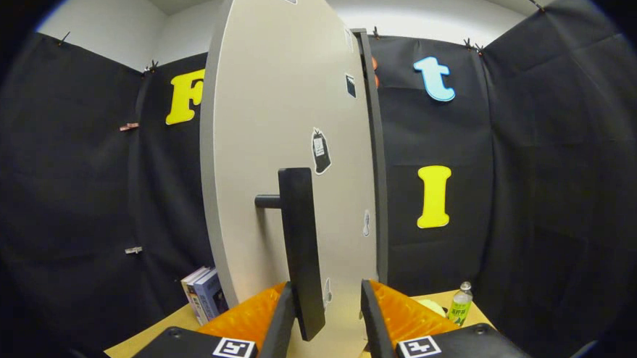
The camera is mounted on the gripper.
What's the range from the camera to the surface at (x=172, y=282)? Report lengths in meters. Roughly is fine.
The camera is 0.87 m from the surface at (x=172, y=282).
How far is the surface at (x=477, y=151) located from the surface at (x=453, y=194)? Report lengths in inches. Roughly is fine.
Just about 10 in.
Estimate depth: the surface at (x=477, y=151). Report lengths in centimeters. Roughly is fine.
I'd estimate 88 cm.
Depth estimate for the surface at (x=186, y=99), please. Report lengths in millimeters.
It's roughly 918 mm from the lens.
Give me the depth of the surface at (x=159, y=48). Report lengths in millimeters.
Roughly 1025 mm.
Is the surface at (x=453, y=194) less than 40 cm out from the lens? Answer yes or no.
no
